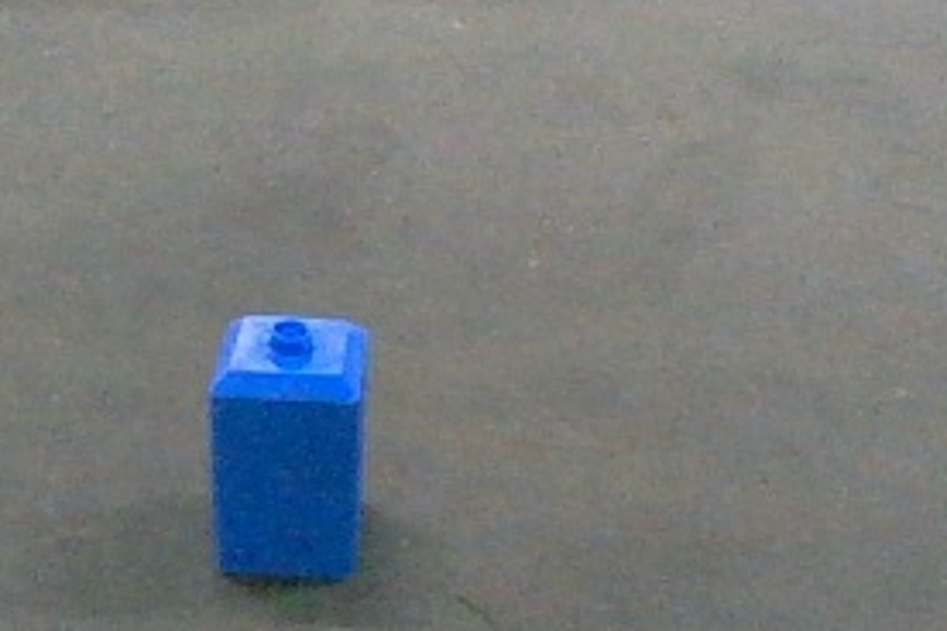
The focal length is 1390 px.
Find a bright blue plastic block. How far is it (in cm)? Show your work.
Position in the image: (293, 368)
Edges: (288, 320), (288, 577)
Span in the image = 577 - 320 = 257 px
Physical span ≈ 8.1 cm
Depth = focal length × physical span / span in the image = 1390 × 8.1 / 257 = 43.8 cm
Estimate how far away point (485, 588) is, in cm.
43.9
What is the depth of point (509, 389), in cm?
55.2
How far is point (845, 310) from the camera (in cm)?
63.4
